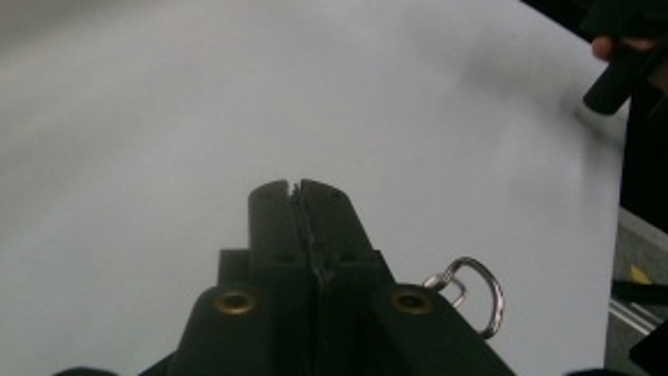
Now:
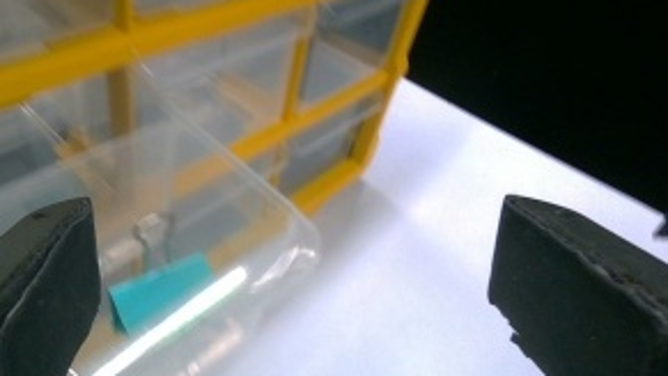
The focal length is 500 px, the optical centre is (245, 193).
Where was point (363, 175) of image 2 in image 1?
out of view
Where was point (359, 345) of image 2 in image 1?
[181, 62]
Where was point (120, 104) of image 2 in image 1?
out of view
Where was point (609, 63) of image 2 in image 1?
out of view
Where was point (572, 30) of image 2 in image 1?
out of view
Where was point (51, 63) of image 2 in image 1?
out of view
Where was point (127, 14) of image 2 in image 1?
out of view
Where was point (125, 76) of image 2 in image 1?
out of view
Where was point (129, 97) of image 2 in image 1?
out of view
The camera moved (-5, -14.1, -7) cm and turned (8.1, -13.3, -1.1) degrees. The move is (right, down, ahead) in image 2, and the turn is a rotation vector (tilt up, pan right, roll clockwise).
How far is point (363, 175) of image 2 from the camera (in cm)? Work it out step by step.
Same point in image 1: out of view, so can't triangulate
Estimated depth ≈ 48.8 cm
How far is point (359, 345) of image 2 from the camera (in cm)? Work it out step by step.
Same point in image 1: (181, 62)
Lens distortion: small
Without the rotation = (181, 62) rotated by (-8.1, 13.3, 1.1) degrees = (300, 136)
Parallax in y = 136 - 345 = -209 px
Pixels from centre = 136 - 193 = -57 px
Depth = (focal length * move down - pixels from centre * move ahead) / parallax = (500 * (-14.1) - (-57) * (-7)) / (-209) = (-7050 - 399) / (-209) = -7449 / (-209) = 35.6 cm
